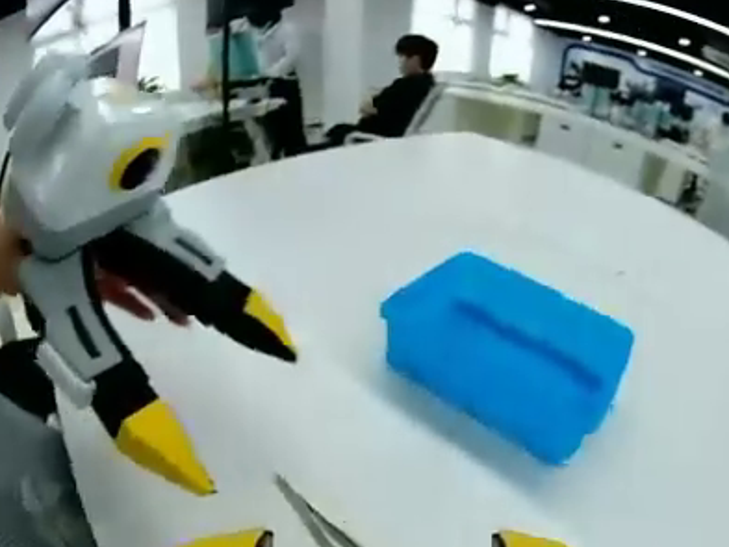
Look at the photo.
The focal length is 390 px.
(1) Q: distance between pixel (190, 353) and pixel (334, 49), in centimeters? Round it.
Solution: Best guess: 408 cm.
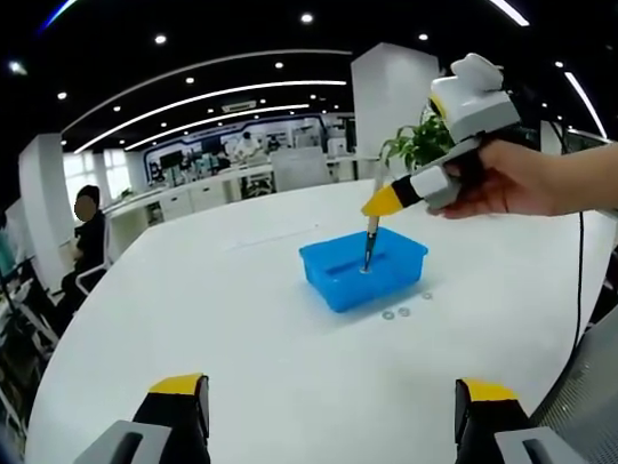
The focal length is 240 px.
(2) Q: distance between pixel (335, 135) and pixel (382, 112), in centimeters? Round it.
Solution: Best guess: 240 cm.
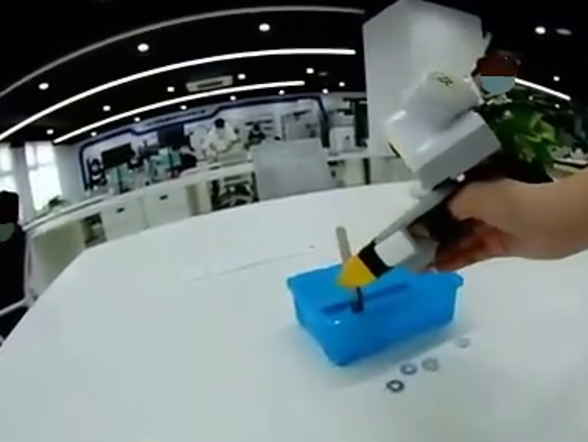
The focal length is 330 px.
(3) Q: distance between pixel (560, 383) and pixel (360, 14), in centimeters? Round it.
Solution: Best guess: 421 cm.
